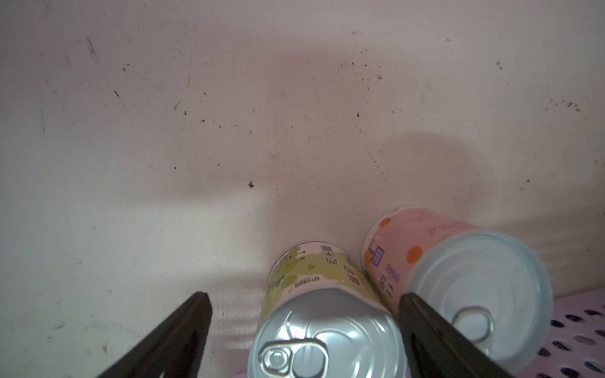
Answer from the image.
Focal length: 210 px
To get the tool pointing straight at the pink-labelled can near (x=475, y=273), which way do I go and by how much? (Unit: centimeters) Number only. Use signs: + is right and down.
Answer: 8.2, -0.7
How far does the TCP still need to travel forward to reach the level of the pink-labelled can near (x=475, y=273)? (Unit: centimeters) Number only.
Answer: 1.0
